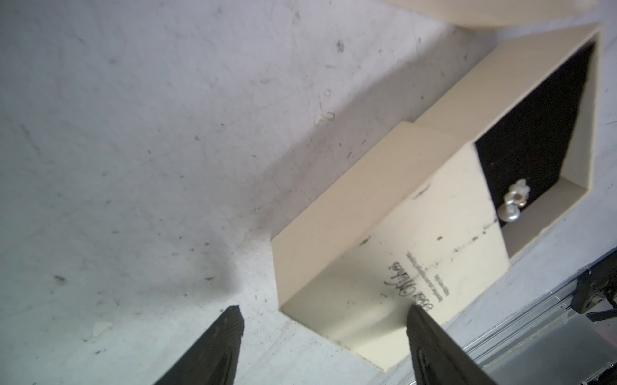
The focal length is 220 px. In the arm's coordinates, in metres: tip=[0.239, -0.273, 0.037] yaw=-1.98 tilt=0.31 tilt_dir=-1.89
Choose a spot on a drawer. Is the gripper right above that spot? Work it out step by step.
Drawer: pixel (495, 93)
Where the gripper would land: (315, 314)
Offset right in the image ~ 0.064 m
Offset up in the image ~ 0.083 m
Image right, in the arm's axes = (cos(yaw), sin(yaw)) = (cos(-1.98), sin(-1.98)) = (-0.398, -0.917)
Image up, in the arm's axes = (-sin(yaw), cos(yaw)) = (0.917, -0.398)
Move = offset right * image right + offset up * image up = 0.064 * (-0.398, -0.917) + 0.083 * (0.917, -0.398) = (0.051, -0.092) m
Target = tip + move = (0.239, -0.273) + (0.051, -0.092) = (0.290, -0.365) m
Distance to move = sqrt(0.051**2 + (-0.092)**2) = 0.105 m
Lined up (within 0.02 m)? 0.105 >= 0.02, so no
